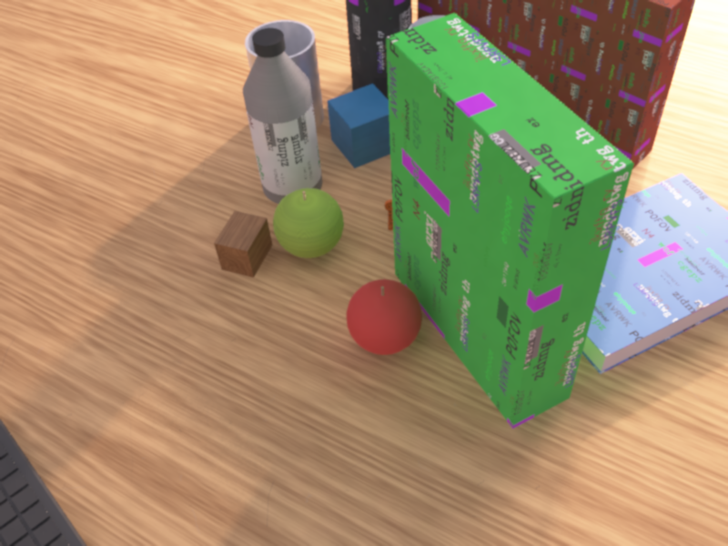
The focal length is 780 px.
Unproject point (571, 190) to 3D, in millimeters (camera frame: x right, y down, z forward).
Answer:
(123, -49, 461)

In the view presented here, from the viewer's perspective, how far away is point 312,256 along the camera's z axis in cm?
77.9

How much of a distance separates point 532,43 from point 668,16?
16.1 centimetres

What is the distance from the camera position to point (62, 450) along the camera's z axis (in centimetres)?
67.2

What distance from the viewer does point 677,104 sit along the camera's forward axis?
3.052 feet

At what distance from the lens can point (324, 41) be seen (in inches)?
41.62

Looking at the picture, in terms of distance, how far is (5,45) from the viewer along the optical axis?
3.585 ft

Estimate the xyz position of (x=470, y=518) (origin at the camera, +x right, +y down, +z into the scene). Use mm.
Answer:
(83, 193, 613)

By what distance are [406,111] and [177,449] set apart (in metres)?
0.341

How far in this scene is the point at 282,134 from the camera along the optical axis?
0.779m

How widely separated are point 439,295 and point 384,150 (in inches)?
10.18

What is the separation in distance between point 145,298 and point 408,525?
348 millimetres

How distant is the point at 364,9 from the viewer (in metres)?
0.865

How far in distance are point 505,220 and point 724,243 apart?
13.24 inches

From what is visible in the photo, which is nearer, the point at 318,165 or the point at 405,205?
the point at 405,205

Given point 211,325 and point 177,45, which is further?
point 177,45

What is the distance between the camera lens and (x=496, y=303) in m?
0.589

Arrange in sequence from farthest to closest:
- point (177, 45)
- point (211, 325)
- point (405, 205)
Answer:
point (177, 45), point (211, 325), point (405, 205)

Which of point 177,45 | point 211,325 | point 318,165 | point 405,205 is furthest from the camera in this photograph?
point 177,45

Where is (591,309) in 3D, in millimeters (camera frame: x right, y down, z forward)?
(170, 27, 581)

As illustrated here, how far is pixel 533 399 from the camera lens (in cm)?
64.2

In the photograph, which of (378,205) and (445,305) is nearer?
(445,305)

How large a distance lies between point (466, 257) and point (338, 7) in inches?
24.94
